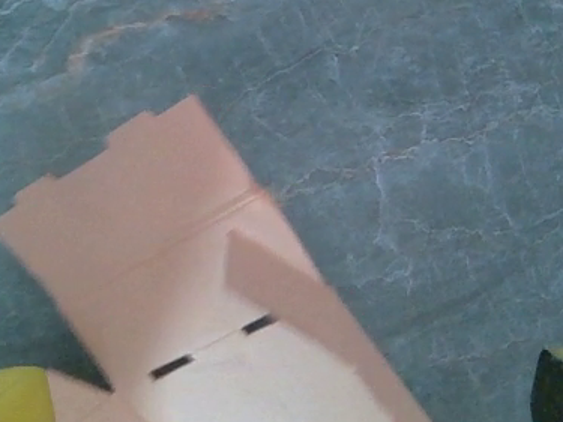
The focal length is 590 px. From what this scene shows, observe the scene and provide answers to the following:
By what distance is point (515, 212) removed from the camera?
1.118ft

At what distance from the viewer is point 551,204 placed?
13.73 inches

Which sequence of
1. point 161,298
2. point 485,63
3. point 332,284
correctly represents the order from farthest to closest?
point 485,63 > point 332,284 > point 161,298

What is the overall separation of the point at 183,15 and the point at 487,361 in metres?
0.247

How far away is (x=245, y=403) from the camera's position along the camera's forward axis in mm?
250

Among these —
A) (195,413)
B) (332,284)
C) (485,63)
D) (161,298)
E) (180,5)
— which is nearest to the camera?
(161,298)

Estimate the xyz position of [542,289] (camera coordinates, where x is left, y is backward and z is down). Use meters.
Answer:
(-0.152, -0.348, 0.045)

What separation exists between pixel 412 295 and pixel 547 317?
0.092 meters

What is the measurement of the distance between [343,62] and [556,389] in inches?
9.65

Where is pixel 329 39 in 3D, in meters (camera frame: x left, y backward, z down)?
(-0.025, -0.302, -0.089)

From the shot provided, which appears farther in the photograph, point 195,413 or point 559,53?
point 559,53

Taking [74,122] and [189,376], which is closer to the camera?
[189,376]

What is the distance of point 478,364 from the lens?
0.334m

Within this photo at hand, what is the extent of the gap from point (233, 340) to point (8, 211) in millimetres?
113

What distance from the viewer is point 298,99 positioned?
297mm

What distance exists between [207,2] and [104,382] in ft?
0.604

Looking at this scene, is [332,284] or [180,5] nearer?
[180,5]

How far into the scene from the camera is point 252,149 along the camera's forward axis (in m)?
0.291

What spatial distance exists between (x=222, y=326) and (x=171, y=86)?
11.6 cm

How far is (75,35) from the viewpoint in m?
0.263

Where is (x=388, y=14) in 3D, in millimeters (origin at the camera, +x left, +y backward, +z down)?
(-58, -313, -107)

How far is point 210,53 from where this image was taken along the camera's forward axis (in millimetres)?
283

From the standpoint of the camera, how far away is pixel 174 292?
0.748 feet
